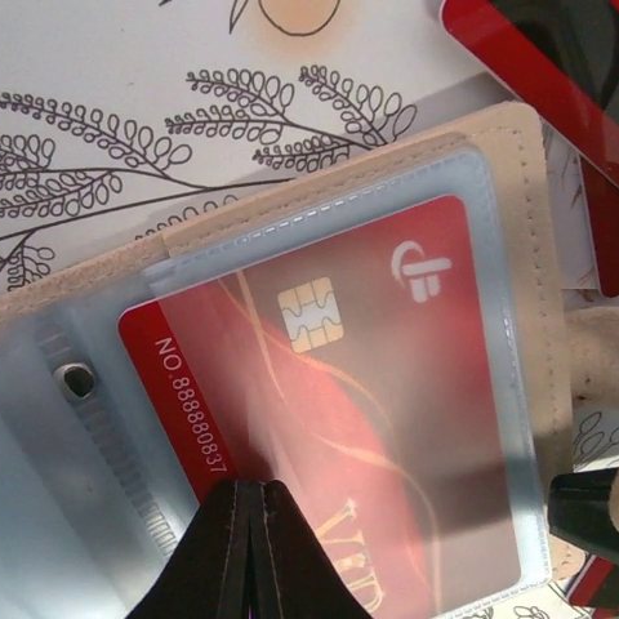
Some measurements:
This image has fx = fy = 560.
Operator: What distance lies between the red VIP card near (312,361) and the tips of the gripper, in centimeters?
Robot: 2.9 centimeters
